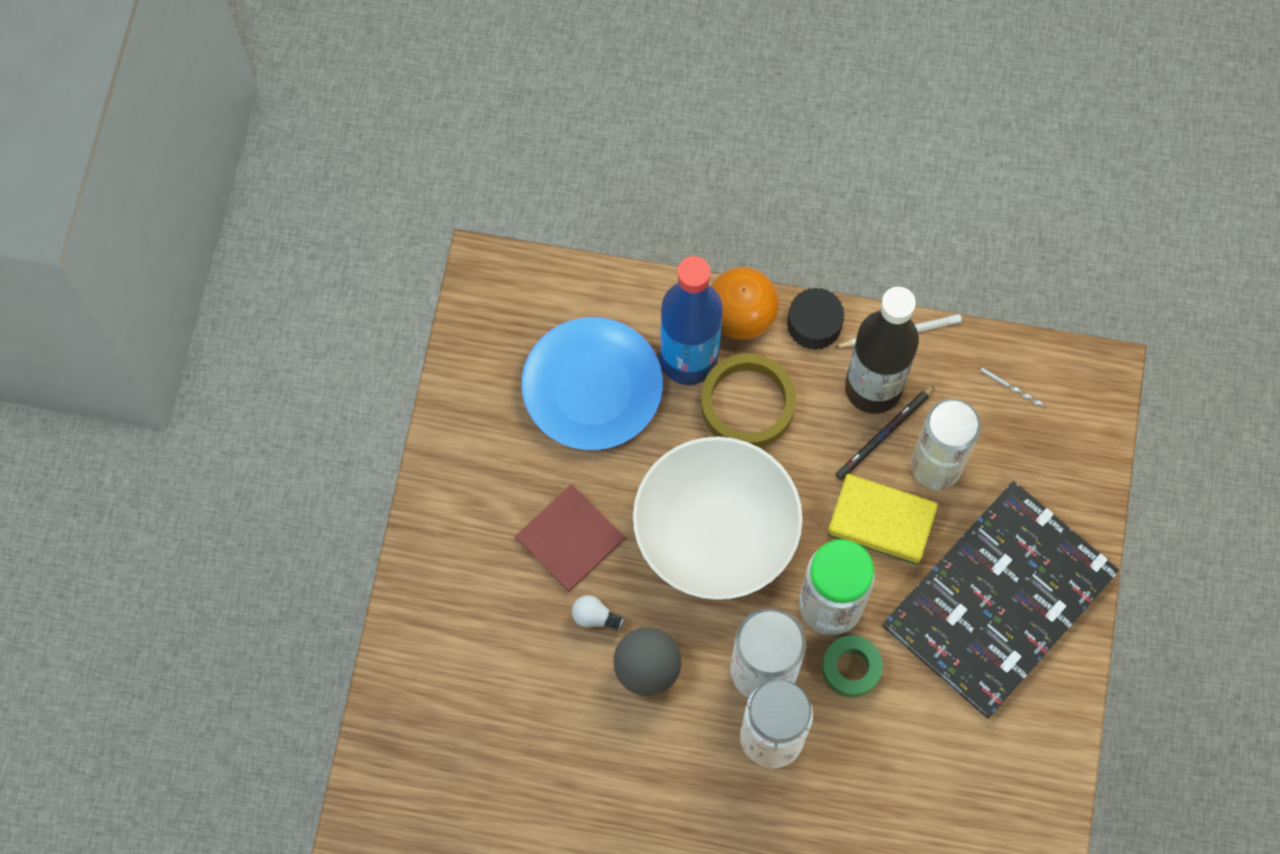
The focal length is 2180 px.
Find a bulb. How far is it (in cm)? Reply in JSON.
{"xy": [595, 614], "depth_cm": 214.2}
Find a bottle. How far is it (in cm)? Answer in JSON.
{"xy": [690, 324], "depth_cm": 210.4}
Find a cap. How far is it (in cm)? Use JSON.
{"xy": [815, 318], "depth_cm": 224.0}
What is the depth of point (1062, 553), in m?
2.177
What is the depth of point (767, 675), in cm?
203.0
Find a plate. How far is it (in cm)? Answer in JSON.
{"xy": [592, 383], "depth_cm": 224.5}
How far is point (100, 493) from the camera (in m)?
3.107
